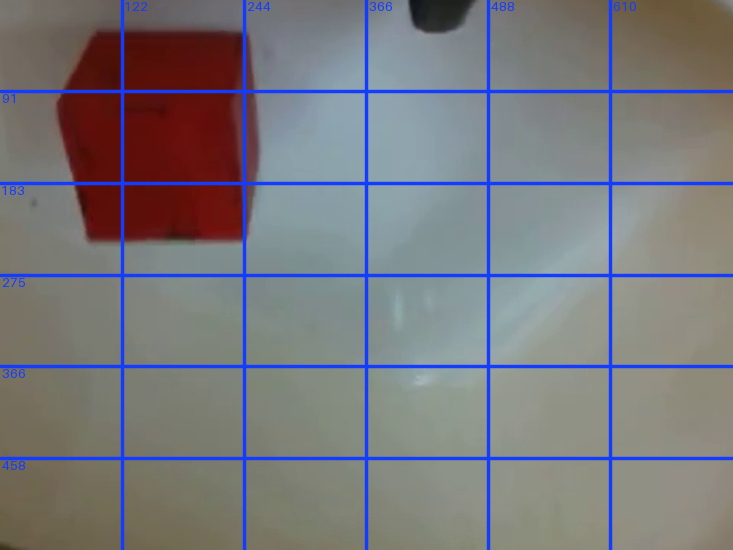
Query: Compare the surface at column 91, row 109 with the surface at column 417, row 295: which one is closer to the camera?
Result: The surface at column 91, row 109.
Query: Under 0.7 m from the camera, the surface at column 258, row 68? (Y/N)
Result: Y.
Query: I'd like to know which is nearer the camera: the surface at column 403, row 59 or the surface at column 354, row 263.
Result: The surface at column 403, row 59.
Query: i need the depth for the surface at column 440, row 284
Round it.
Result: Roughly 0.36 m.
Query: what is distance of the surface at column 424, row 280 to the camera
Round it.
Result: Roughly 0.36 m.
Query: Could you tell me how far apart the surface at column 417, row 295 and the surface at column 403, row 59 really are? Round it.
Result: Roughly 0.10 m.
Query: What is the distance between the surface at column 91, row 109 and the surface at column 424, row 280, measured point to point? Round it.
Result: Roughly 0.15 m.
